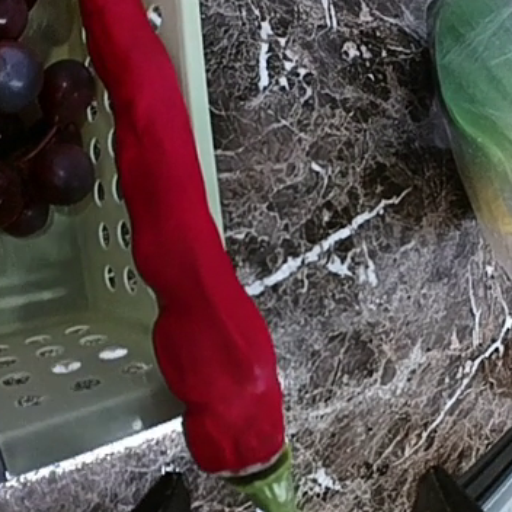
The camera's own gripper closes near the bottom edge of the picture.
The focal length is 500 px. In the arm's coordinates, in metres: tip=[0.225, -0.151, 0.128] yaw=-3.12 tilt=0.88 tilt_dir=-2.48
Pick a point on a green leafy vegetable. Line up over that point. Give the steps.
Green leafy vegetable: pixel (511, 146)
Where the gripper would land: (267, 477)
Offset right in the image ≈ 0.181 m
Offset up in the image ≈ 0.104 m
Image right, in the arm's axes = (cos(yaw), sin(yaw)) = (cos(-3.12), sin(-3.12)) = (-1.000, -0.022)
Image up, in the arm's axes = (-sin(yaw), cos(yaw)) = (0.022, -1.000)
Move = offset right × image right + offset up × image up = 0.181 × (-1.000, -0.022) + 0.104 × (0.022, -1.000) = (-0.179, -0.108) m
Target = tip + move = (0.225, -0.151) + (-0.179, -0.108) = (0.046, -0.259) m
Length of the move = √((-0.179)² + (-0.108)²) = 0.209 m
Lined up before moving (within 0.02 m)? 0.209 ≥ 0.02, so no
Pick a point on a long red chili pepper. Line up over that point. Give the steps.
Long red chili pepper: pixel (213, 344)
Where the gripper would land: (267, 477)
Offset right in the image ≈ -0.008 m
Offset up in the image ≈ 0.030 m
Image right, in the arm's axes = (cos(yaw), sin(yaw)) = (cos(-3.12), sin(-3.12)) = (-1.000, -0.022)
Image up, in the arm's axes = (-sin(yaw), cos(yaw)) = (0.022, -1.000)
Move = offset right × image right + offset up × image up = -0.008 × (-1.000, -0.022) + 0.030 × (0.022, -1.000) = (0.009, -0.030) m
Target = tip + move = (0.225, -0.151) + (0.009, -0.030) = (0.234, -0.181) m
Length of the move = √(0.009² + (-0.030)²) = 0.031 m
Lined up before moving (within 0.02 m)? 0.031 ≥ 0.02, so no
